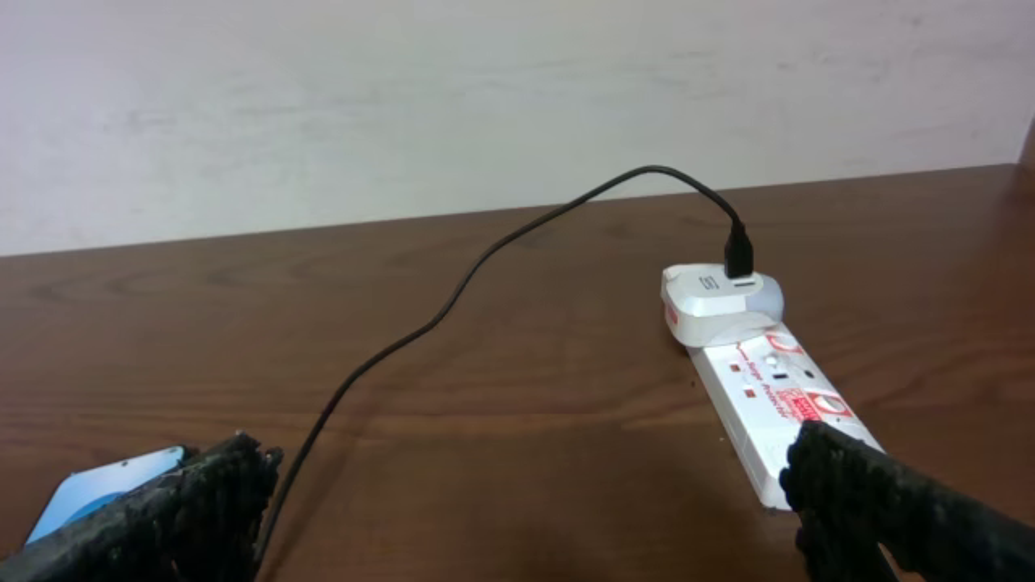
Q: Determine whether the white plug located at x=720, y=309 is narrower than 0.093 meters. (yes/no)
A: Yes.
Q: What's the range from the camera to the white plug located at x=720, y=309? Tell me briefly.
A: 0.319 meters.
